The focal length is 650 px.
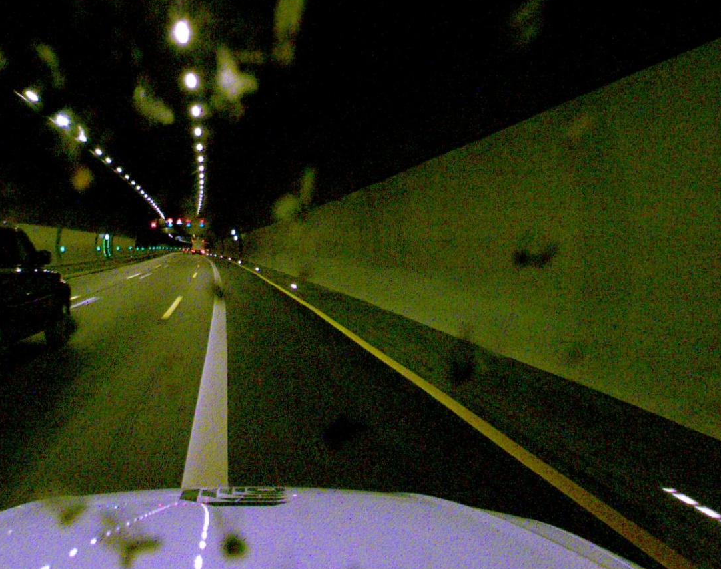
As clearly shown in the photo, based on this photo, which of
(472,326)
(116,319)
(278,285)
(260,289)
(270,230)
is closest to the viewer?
(472,326)

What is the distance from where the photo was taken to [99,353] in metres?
8.89

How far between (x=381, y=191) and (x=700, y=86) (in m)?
10.3

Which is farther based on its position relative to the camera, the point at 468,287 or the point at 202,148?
the point at 202,148

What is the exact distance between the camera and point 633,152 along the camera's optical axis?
6694 mm

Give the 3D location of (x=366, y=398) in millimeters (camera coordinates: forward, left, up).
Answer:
(6521, 8, -1089)

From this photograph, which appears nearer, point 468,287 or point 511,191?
point 511,191

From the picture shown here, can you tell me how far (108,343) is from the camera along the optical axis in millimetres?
9673

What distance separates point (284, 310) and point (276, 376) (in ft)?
24.2

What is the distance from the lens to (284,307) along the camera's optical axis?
51.0ft

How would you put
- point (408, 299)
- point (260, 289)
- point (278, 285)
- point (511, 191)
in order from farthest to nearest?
point (278, 285) > point (260, 289) > point (408, 299) > point (511, 191)

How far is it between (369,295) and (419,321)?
495cm

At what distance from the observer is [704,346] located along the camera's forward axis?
5980mm

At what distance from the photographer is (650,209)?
21.8 feet

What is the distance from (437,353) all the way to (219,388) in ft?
10.3

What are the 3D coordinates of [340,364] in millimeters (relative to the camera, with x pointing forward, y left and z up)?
(8274, 320, -977)

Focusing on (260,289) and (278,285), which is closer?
(260,289)

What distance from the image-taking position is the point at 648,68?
20.1ft

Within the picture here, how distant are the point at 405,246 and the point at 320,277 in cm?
1064

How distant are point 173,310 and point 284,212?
20.7 metres

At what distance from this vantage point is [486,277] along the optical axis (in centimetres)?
1027

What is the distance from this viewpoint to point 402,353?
344 inches

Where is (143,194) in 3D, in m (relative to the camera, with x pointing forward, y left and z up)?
(70.70, 25.14, 10.13)
